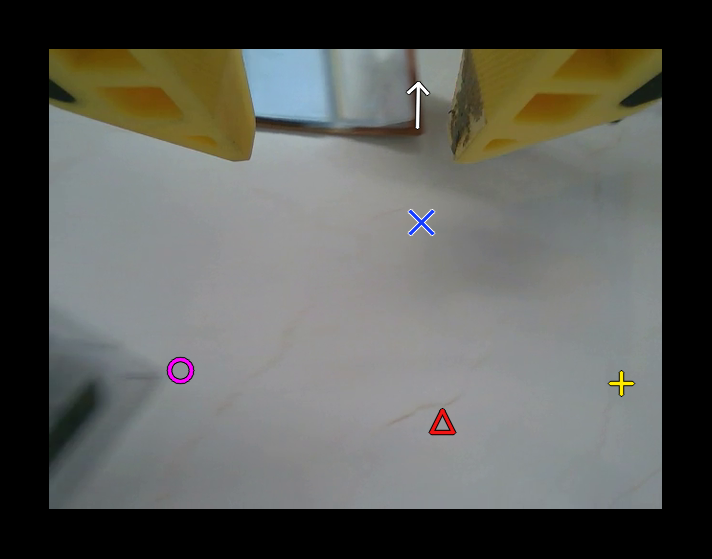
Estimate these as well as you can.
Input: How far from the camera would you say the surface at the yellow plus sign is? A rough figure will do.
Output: 42 cm
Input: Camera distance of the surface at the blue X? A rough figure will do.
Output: 31 cm
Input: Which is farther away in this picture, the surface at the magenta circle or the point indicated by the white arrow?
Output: the point indicated by the white arrow
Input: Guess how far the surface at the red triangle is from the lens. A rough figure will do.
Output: 31 cm
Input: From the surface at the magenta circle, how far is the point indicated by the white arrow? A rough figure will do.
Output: 29 cm
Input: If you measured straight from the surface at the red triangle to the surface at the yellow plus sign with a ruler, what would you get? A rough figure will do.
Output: 25 cm
